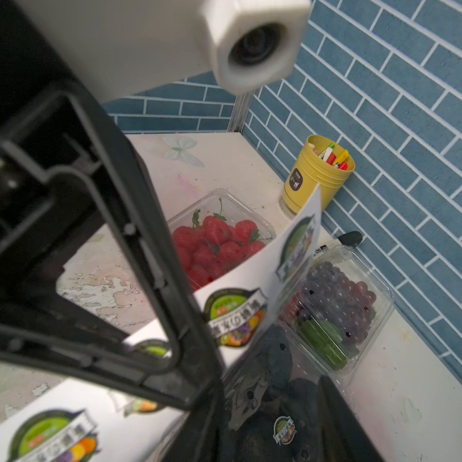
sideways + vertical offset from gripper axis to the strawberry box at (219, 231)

It's 7.3 cm left and 9.0 cm down in the gripper's frame.

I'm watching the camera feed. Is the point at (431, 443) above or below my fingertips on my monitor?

The point at (431, 443) appears below the fingertips in the image.

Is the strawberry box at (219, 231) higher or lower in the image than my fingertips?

In the image, the strawberry box at (219, 231) appears higher than the fingertips.

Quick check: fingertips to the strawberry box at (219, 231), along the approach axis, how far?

Roughly 31.7 cm.

